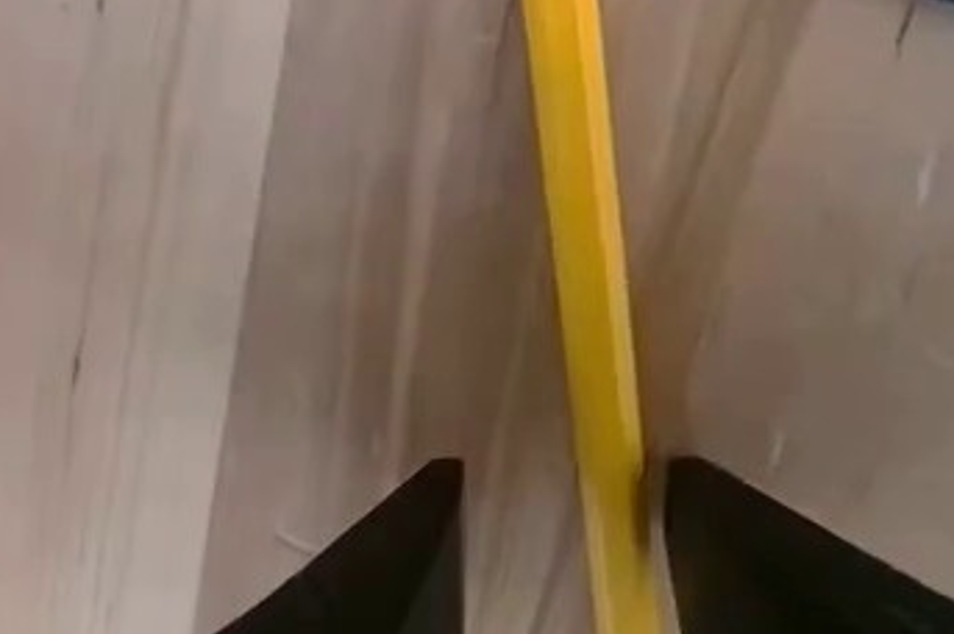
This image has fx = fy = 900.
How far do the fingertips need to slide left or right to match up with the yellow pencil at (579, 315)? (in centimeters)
0.1 cm left

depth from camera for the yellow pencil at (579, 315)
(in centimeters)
approximately 10.1 cm

